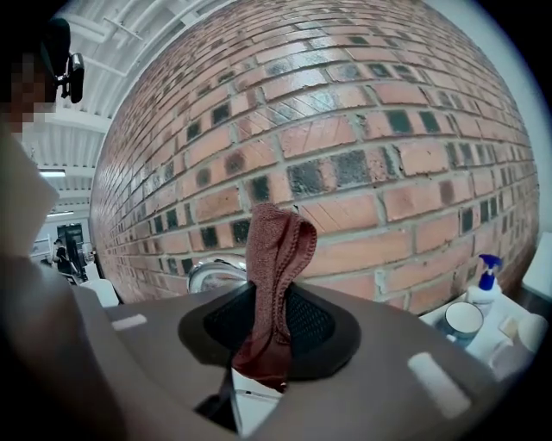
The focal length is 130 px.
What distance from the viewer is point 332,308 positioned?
0.202ft

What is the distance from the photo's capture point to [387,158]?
14.6 centimetres

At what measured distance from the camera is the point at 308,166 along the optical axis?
180 millimetres

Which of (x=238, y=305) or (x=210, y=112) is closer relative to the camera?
(x=238, y=305)

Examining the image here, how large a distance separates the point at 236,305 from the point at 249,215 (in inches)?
6.00

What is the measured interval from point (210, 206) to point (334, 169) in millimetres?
224

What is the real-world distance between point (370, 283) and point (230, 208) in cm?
26.5

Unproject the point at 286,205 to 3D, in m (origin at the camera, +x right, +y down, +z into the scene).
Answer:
(0.018, -0.020, 0.194)

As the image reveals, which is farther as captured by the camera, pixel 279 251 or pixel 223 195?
pixel 223 195

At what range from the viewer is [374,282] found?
0.165 metres

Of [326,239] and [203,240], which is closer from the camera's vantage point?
[326,239]

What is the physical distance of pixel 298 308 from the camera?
8.1 centimetres

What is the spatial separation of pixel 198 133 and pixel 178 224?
8.28 inches

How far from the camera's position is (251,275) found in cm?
9.6

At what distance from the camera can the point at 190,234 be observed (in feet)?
0.846

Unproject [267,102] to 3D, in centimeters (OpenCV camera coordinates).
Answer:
(-1.3, -20.6, 18.5)

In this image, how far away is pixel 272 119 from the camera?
187 mm
